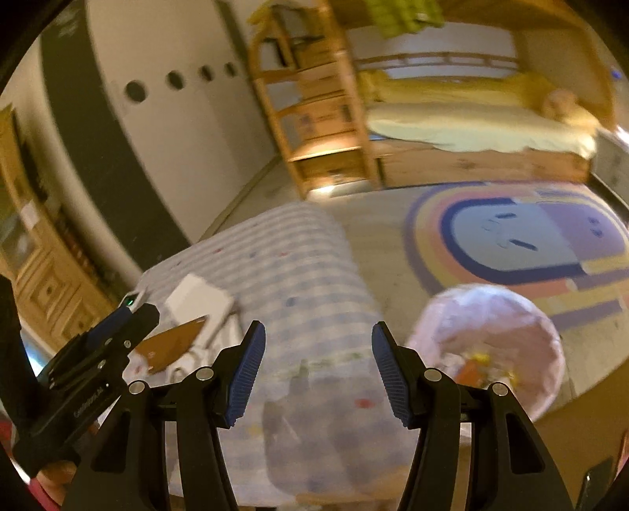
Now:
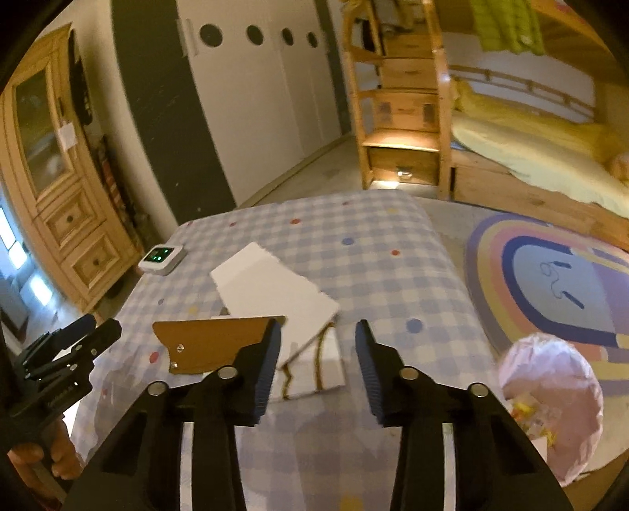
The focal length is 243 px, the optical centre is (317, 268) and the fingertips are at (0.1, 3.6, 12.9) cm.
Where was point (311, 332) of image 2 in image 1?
[219, 321]
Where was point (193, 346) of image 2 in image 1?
[161, 351]
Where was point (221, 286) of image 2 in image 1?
[175, 310]
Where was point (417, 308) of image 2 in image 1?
[296, 289]
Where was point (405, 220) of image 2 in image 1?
[296, 226]
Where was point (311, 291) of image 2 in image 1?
[221, 295]
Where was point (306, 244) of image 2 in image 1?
[226, 265]
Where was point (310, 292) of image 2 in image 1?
[221, 296]
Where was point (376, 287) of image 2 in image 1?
[268, 282]
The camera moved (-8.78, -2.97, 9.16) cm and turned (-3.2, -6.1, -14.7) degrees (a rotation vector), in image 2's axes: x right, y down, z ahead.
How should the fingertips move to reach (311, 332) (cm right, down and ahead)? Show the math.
Same point in image 1: (219, 321)
Lens distortion: too large to triangulate
Depth by eye ≈ 17.9 cm
Right of the camera ≈ -0.4 cm
Down from the camera ≈ 4.9 cm
From the fingertips = (right, down, depth) - fingertips = (-0.4, 4.9, 17.9) - (0.1, 3.6, 12.9) = (-0.5, 1.3, 5.0) cm
Between the fingers? no
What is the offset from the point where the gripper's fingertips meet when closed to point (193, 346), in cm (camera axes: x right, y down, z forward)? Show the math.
Same point in image 1: (161, 351)
Lens distortion: noticeable, but triangulation still works here
Without the rotation = (161, 351) rotated by (3.2, 6.1, 14.7) degrees = (184, 296)
Parallax in y = 296 - 346 = -50 px
Pixels from centre = 296 - 268 = 28 px
Depth = (focal length × move down - pixels from centre × move ahead) / parallax = (243 × (-2.97) - 28 × 9.16) / (-50) = (-721.71 - 256.48) / (-50) = -978.19 / (-50) = 19.6 cm
Right of the camera ≈ -11.6 cm
Down from the camera ≈ 7.3 cm
From the fingertips = (right, down, depth) - fingertips = (-11.6, 7.3, 19.6) - (0.1, 3.6, 12.9) = (-11.7, 3.7, 6.7) cm
Between the fingers? no
